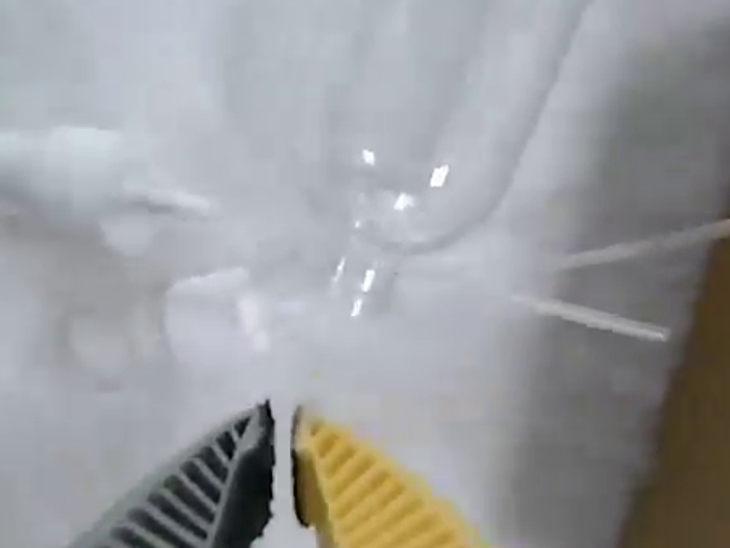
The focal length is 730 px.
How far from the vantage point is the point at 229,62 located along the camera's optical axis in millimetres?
144

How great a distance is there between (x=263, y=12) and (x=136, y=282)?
62 mm

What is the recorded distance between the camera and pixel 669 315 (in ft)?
0.55

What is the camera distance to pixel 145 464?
174 millimetres

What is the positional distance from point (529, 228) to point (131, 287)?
0.286 feet

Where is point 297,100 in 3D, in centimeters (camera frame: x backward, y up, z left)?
(-14.7, 3.4, 1.4)

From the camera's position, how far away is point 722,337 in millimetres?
154

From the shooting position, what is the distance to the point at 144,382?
166mm

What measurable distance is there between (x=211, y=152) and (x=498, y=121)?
58 millimetres

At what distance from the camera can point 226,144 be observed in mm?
149

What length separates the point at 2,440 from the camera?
170mm

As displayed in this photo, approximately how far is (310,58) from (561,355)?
3.38 inches

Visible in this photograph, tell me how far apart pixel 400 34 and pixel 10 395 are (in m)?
0.12

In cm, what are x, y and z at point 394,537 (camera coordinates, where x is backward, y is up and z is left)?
(-9.9, -3.6, -0.4)

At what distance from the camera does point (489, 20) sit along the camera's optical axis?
0.14 m

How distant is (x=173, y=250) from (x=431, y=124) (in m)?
0.06

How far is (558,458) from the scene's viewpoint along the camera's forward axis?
17.9cm

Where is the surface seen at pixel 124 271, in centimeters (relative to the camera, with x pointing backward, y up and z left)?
(-15.6, 0.1, 5.2)
